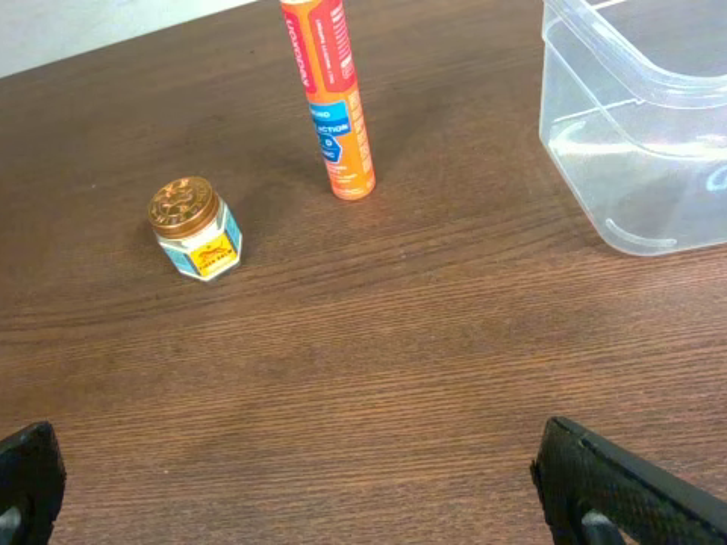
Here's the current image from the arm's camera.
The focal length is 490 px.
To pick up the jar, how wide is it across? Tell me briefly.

That'd be about 4.2 cm.

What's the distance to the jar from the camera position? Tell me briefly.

Approximately 26.3 cm.

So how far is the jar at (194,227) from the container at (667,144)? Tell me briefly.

approx 21.1 cm

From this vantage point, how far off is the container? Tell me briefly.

Its depth is about 18.0 cm.

